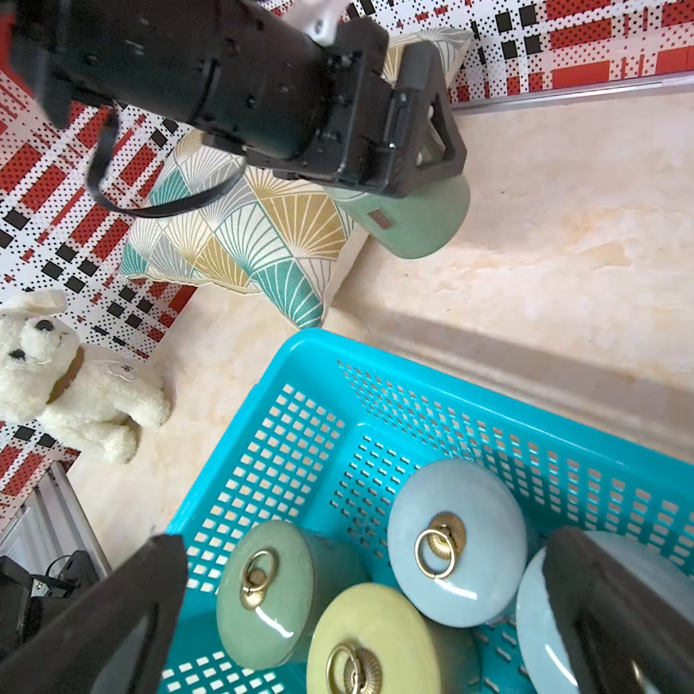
> How far in front of the end effector tip, along its axis, is the turquoise basket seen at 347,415? Roughly is fine.
about 25 centimeters
> In the image seen by the wrist camera, must the arm shift upward or downward to aim at the green canister seen at 285,572?
down
> Project the fingertip-to-green canister seen at 285,572 vector onto the approach axis: how long is it? Roughly is fine.
about 10 centimeters
> Does the green canister seen at 285,572 appear on the left or right relative to the tool tip?
left
> Is the turquoise basket sitting left or right of the fingertips?
left
